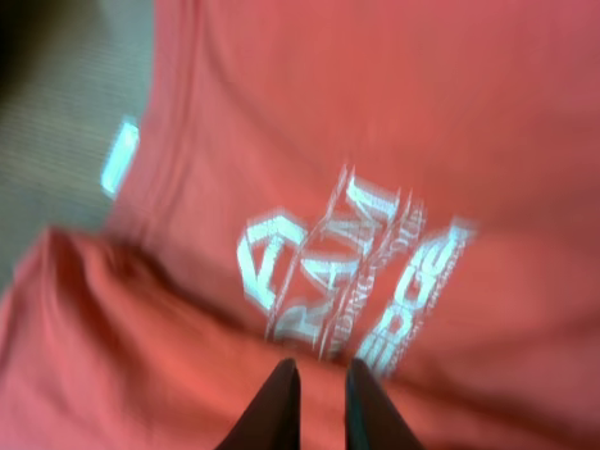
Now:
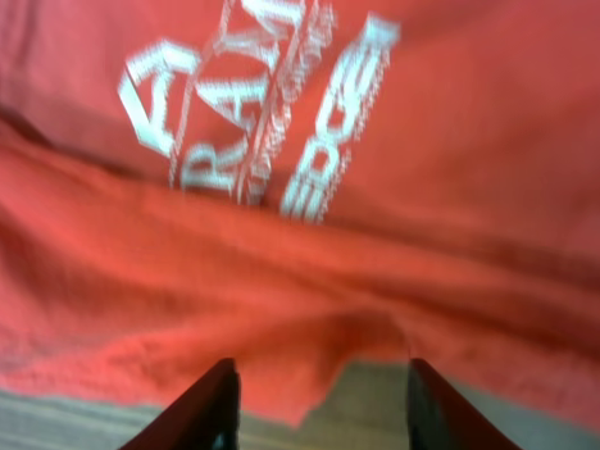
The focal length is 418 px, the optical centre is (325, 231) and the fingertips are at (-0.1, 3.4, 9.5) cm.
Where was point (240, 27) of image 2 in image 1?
[343, 216]
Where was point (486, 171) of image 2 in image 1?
[545, 350]
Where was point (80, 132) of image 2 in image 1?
[200, 279]
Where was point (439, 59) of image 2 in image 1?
[508, 254]
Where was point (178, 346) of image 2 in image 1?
out of view
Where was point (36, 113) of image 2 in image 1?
[170, 259]
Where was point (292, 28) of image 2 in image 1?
[386, 221]
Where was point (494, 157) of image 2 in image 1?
[553, 338]
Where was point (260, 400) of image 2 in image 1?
out of view
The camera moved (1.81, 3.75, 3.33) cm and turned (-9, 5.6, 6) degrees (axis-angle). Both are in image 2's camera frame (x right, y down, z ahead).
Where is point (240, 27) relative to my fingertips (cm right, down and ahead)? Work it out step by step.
Same point in image 1: (343, 216)
Lens distortion: small
With the camera's turn undone = (343, 216) rotated by (9, -5.6, -6) degrees = (297, 150)
Parallax in y = 150 - 27 = 123 px
Pixels from centre = 150 - 231 = -81 px
Depth = (focal length * move down - pixels from centre * move ahead) / parallax = (418 * 3.75 - (-81) * 3.33) / 123 = (1567.5 - (-269.73)) / 123 = 1837.23 / 123 = 14.9 cm
Right of the camera = (x - centre x) * depth / focal length = (240 - 325) * 14.9 / 418 = -3.0 cm
Down from the camera = (y - centre y) * depth / focal length = (27 - 231) * 14.9 / 418 = -7.3 cm
From the fingertips = (right, down, depth) - fingertips = (-3.0, -7.3, 14.9) - (-0.1, 3.4, 9.5) = (-2.9, -10.7, 5.4) cm
Between the fingers? no
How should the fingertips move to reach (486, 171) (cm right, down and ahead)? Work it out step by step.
Same point in image 1: (545, 350)
Lens distortion: small
With the camera's turn undone = (545, 350) rotated by (9, -5.6, -6) degrees = (497, 258)
Parallax in y = 258 - 171 = 87 px
Pixels from centre = 258 - 231 = 27 px
Depth = (focal length * move down - pixels from centre * move ahead) / parallax = (418 * 3.75 - 27 * 3.33) / 87 = (1567.5 - 89.91) / 87 = 1477.59 / 87 = 17.0 cm
Right of the camera = (x - centre x) * depth / focal length = (486 - 325) * 17.0 / 418 = 6.5 cm
Down from the camera = (y - centre y) * depth / focal length = (171 - 231) * 17.0 / 418 = -2.4 cm
From the fingertips = (right, down, depth) - fingertips = (6.5, -2.4, 17.0) - (-0.1, 3.4, 9.5) = (6.6, -5.8, 7.5) cm
Between the fingers? no
